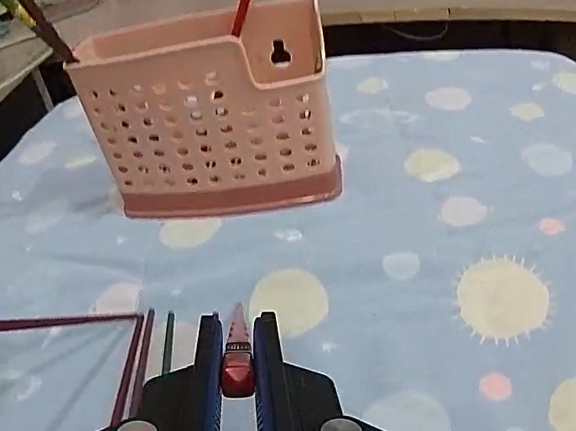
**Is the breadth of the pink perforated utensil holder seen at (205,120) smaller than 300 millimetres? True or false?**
true

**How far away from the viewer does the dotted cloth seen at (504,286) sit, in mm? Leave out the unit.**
299

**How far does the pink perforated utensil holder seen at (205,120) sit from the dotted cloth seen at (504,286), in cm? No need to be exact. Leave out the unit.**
23

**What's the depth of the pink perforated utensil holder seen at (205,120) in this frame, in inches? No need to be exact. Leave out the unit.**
14

